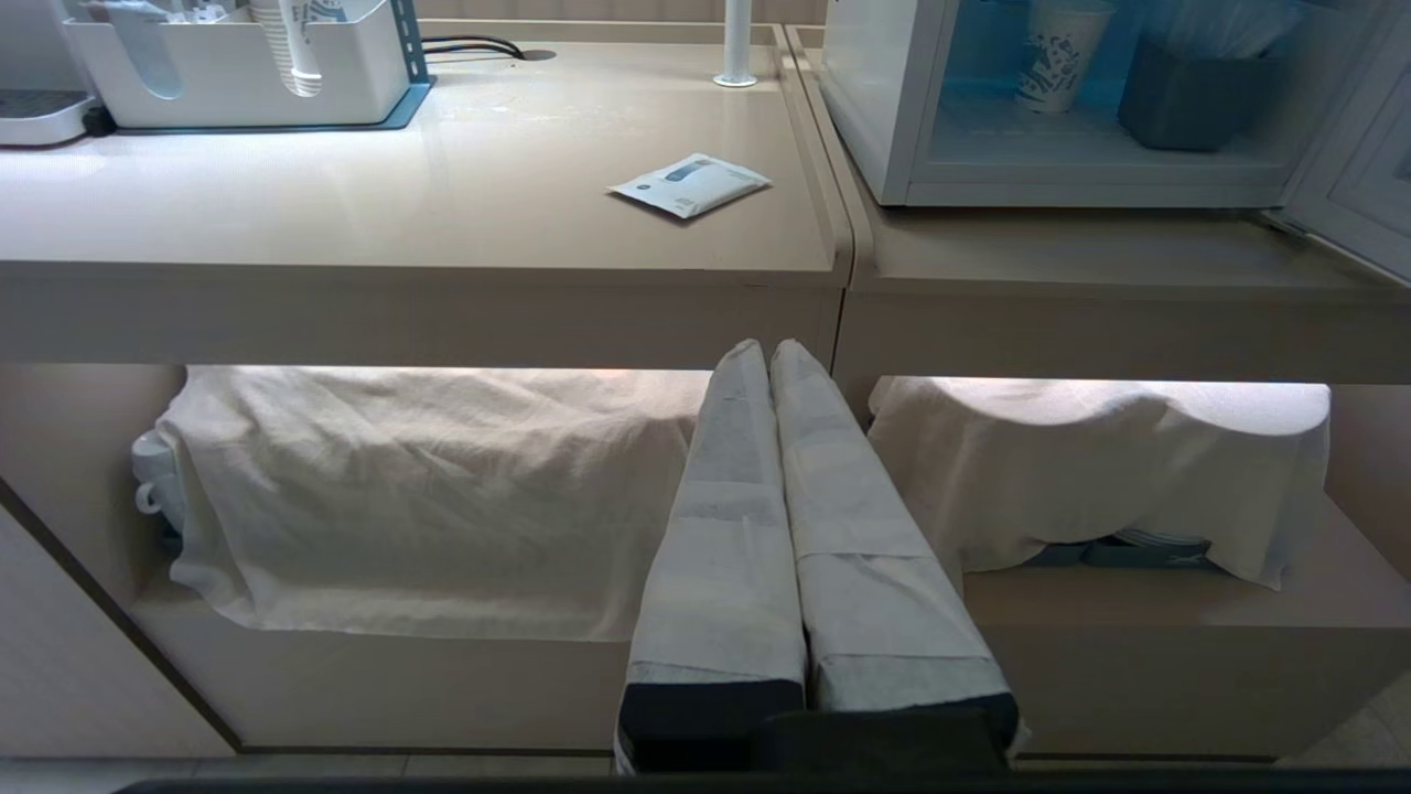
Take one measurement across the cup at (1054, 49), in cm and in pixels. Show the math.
Physical size ≈ 6.1 cm
Opposite edges: (1027, 37), (1088, 64)
Size in the image = √((1088 − 1027)² + (64 − 37)²) = 67 px
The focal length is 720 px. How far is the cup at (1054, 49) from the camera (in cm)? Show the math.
Depth = focal length × physical size ÷ size in the image = 720 × 6.1 ÷ 67 = 65.6 cm
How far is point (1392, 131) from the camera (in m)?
0.522
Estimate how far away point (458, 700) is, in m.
1.004
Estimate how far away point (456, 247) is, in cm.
57.4
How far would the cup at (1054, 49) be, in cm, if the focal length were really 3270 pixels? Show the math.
Depth = focal length × physical size ÷ size in the image = 3270 × 6.1 ÷ 67 = 297.7 cm
